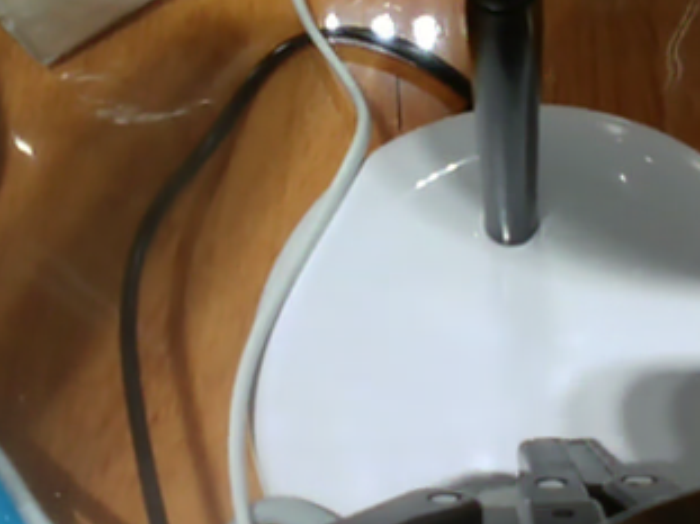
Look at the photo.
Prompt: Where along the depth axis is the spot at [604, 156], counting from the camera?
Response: ~0.253 m

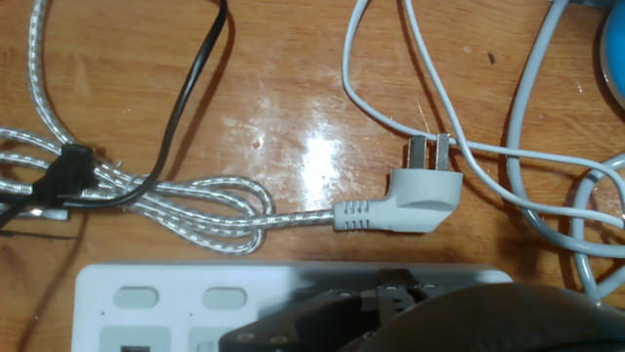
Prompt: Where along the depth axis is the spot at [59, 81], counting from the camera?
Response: ~0.253 m

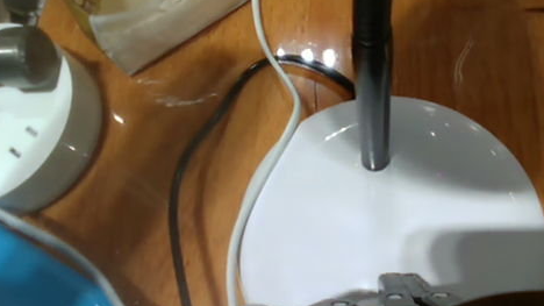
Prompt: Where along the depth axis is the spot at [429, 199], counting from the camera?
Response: ~0.230 m

